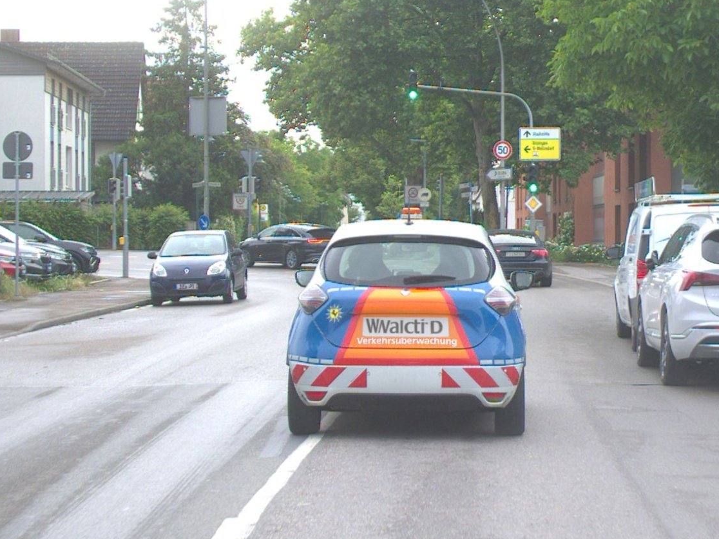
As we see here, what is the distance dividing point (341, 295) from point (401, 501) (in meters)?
3.28

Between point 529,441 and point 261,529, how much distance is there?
4520mm

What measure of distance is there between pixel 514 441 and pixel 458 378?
718 mm

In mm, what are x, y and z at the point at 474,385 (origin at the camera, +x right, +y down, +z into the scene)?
(774, 779, 14886)

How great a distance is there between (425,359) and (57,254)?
34.9 meters

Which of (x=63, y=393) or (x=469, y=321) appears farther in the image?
(x=63, y=393)

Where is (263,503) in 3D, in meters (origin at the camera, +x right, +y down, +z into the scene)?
(-0.51, 1.25, 11.92)

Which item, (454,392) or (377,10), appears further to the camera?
(377,10)

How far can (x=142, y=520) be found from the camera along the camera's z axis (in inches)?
458

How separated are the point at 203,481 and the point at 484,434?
2.89 meters

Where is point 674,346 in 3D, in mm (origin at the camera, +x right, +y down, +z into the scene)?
(3461, 849, 24170)

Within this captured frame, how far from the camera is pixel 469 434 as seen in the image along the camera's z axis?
1581 cm

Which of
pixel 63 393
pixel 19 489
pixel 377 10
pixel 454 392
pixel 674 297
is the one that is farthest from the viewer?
pixel 377 10

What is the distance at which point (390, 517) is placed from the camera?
37.5 feet

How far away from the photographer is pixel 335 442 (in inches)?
602

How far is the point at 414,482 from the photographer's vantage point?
13.0 meters

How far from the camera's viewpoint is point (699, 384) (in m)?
21.6

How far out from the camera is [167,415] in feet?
59.0

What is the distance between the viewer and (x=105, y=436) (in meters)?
16.2

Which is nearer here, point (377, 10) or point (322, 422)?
point (322, 422)

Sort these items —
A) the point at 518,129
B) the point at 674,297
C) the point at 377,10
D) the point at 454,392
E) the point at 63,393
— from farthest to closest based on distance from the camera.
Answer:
1. the point at 518,129
2. the point at 377,10
3. the point at 674,297
4. the point at 63,393
5. the point at 454,392

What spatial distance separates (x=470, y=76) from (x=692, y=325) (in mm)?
51621

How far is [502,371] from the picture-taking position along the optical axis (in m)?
14.9
